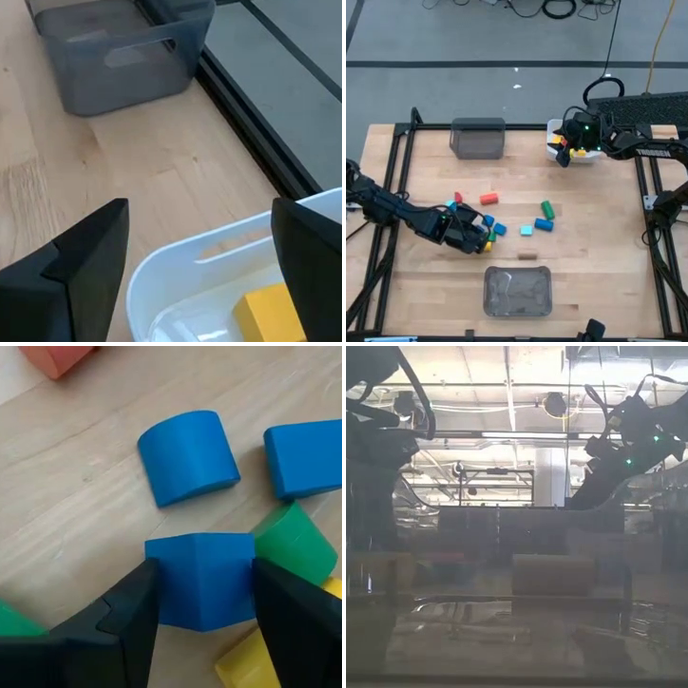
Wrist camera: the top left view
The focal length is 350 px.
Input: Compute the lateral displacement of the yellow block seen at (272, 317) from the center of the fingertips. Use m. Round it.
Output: 0.04 metres to the right
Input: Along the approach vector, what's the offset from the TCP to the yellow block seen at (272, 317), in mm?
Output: 41 millimetres
